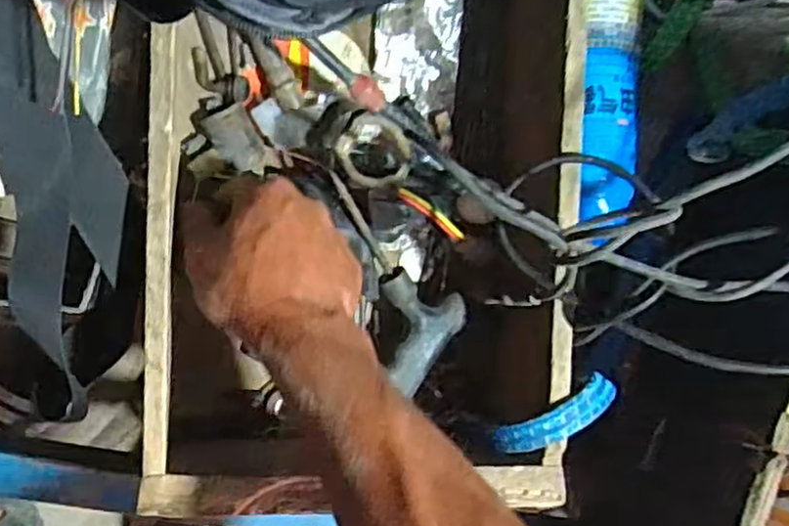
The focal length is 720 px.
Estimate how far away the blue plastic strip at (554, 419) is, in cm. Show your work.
Edges: (496, 452), (616, 386)
Real size ≈ 7.8 cm
Size in the image = sqrt((616 - 496)^2 + (452 - 386)^2) = 137 px
Depth = focal length * real size / size in the image = 720 * 7.8 / 137 = 41.0 cm
